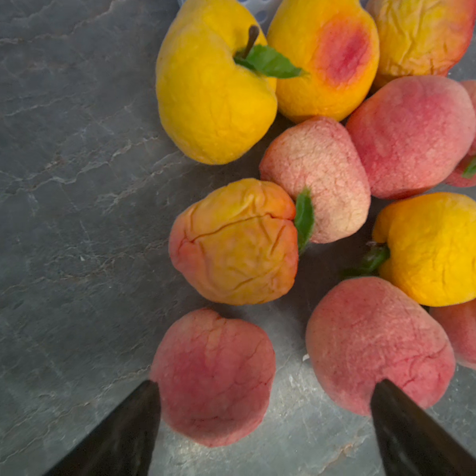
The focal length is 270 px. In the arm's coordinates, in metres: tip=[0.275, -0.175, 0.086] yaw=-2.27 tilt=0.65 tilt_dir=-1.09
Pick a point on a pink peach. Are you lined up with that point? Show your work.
Pink peach: at (213, 377)
Spot straight below the gripper: (247, 365)
Offset right in the picture ≈ -0.016 m
Offset up in the picture ≈ -0.001 m
Picture right, in the arm's axes = (cos(yaw), sin(yaw)) = (cos(-2.27), sin(-2.27)) = (-0.644, -0.765)
Picture up, in the arm's axes = (-sin(yaw), cos(yaw)) = (0.765, -0.644)
Move = offset right · picture right + offset up · picture up = -0.016 · (-0.644, -0.765) + (-0.001) · (0.765, -0.644) = (0.010, 0.013) m
New position = tip + move = (0.275, -0.175) + (0.010, 0.013) = (0.285, -0.162) m
Distance to move = √(0.010² + 0.013²) = 0.016 m
Lined up (within 0.02 m)? 0.016 < 0.02, so yes
